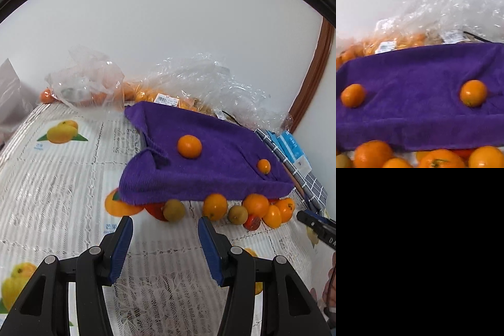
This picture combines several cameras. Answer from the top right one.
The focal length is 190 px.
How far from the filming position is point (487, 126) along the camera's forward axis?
162 millimetres

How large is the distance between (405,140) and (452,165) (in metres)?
0.068

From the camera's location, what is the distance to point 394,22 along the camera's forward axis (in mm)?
477

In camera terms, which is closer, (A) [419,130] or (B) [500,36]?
(A) [419,130]

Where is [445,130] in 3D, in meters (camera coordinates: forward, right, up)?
(0.173, 0.024, -0.044)

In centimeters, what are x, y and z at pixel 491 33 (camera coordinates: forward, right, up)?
(37.0, 14.4, 11.3)

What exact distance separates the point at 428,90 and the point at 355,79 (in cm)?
17.3

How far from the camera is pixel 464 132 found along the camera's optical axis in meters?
0.170

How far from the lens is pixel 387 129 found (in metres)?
0.187

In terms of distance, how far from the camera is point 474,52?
1.060ft

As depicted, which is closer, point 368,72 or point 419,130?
point 419,130

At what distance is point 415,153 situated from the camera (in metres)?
0.189

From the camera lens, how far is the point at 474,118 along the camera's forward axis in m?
0.165

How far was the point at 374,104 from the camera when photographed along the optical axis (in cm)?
27.9

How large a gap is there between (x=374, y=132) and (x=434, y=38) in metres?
0.276

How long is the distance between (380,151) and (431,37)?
310 millimetres

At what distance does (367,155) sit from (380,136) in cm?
3.1

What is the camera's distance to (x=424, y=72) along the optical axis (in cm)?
33.1

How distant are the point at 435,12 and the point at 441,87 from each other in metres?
0.250

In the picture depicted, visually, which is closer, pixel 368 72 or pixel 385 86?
pixel 385 86

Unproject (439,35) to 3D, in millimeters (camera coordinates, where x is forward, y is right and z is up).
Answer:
(402, 38, 108)

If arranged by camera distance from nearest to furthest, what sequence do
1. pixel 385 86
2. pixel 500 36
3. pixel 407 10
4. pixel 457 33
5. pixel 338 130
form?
1. pixel 338 130
2. pixel 385 86
3. pixel 500 36
4. pixel 457 33
5. pixel 407 10

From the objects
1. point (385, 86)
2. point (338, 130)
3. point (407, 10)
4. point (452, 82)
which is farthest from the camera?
point (407, 10)
